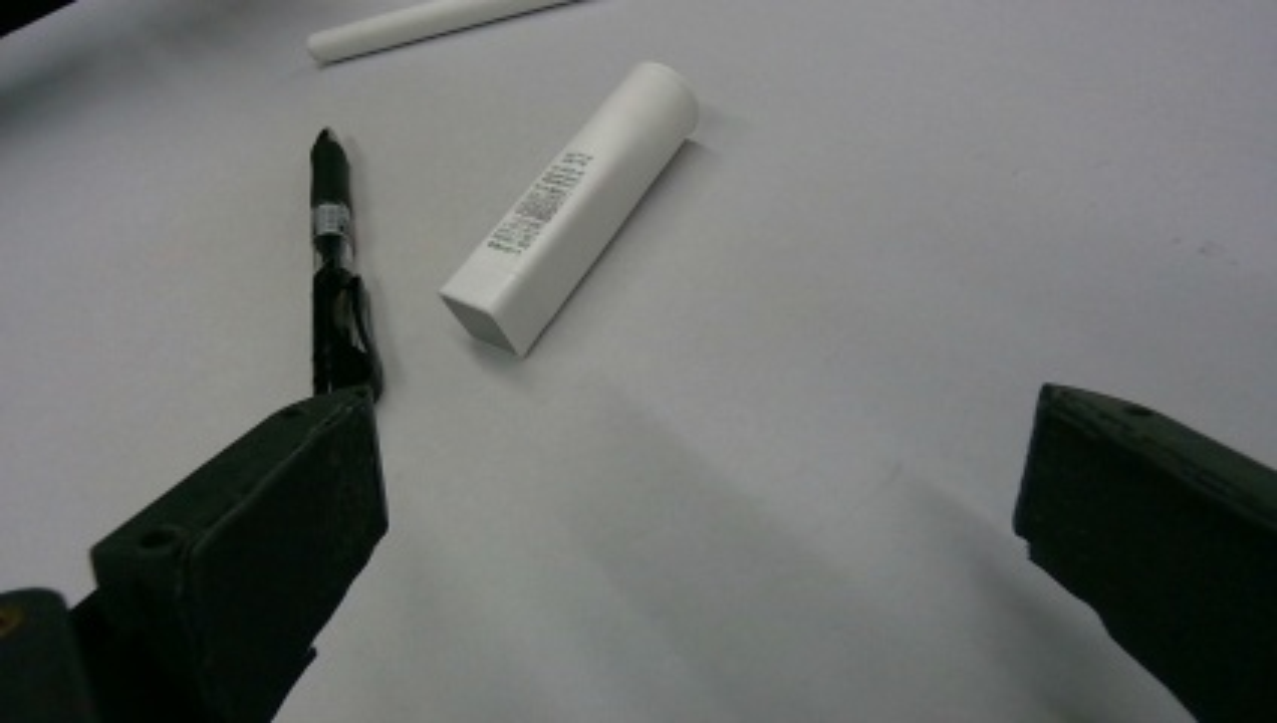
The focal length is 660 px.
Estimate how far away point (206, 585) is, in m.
0.057
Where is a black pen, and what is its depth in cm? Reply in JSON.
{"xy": [347, 366], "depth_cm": 16.3}
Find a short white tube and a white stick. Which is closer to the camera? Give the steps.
Short white tube: at (507, 290), depth ≈ 15.0 cm
White stick: at (347, 37), depth ≈ 28.4 cm
Depths: 15.0 < 28.4
Closer to the camera: short white tube
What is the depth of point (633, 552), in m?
0.125
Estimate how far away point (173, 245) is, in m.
0.235
